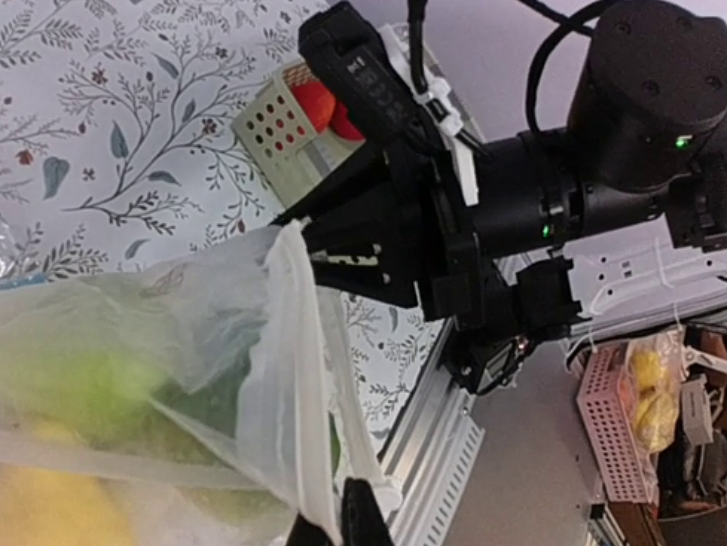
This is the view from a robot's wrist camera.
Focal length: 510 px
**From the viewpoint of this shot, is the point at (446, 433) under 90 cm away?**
Yes

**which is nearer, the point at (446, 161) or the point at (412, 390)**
The point at (446, 161)

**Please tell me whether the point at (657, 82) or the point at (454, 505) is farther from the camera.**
The point at (454, 505)

